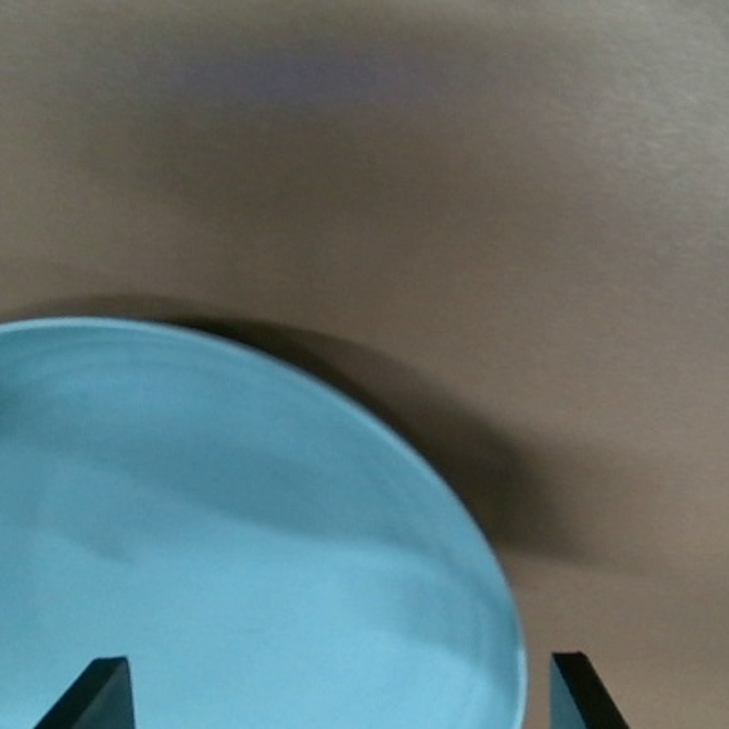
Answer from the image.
the blue plate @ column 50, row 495 less than 5.7 centimetres from the end effector fingertips -> no
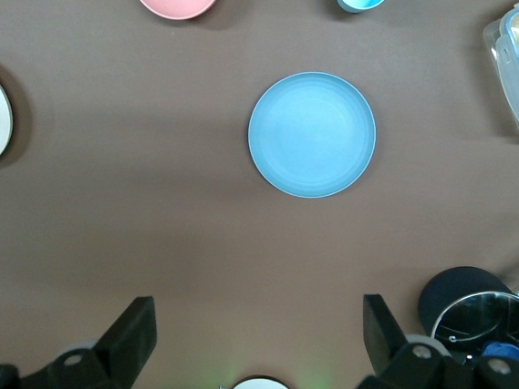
the blue plate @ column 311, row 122 less than 30 centimetres from the end effector fingertips -> no
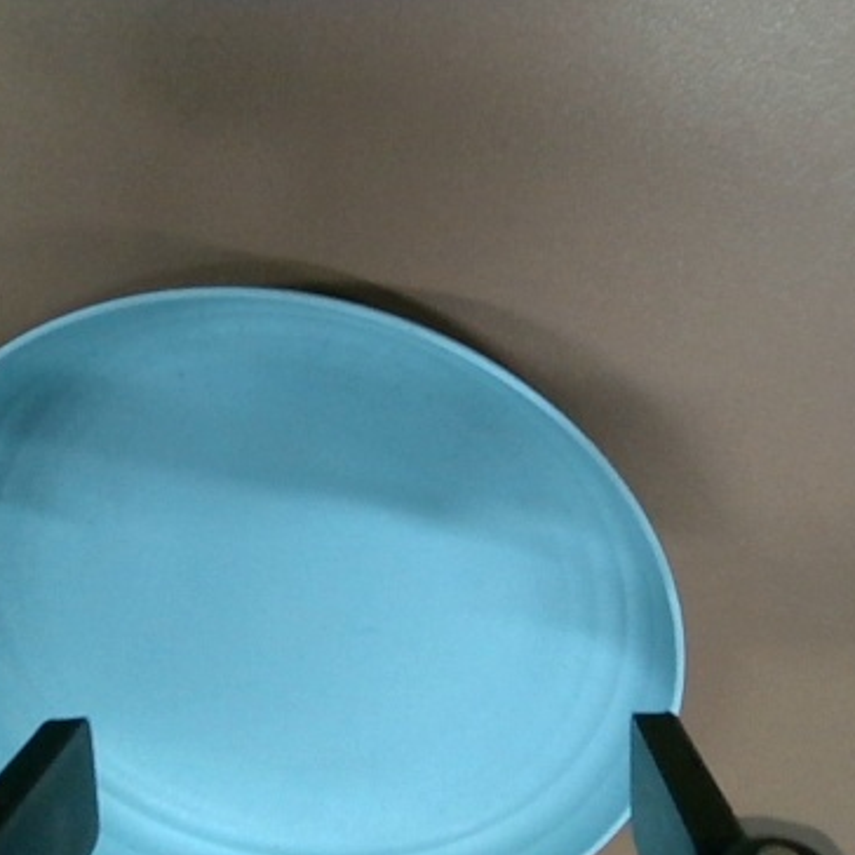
the blue plate @ column 351, row 602 less than 3.8 centimetres from the end effector fingertips -> no
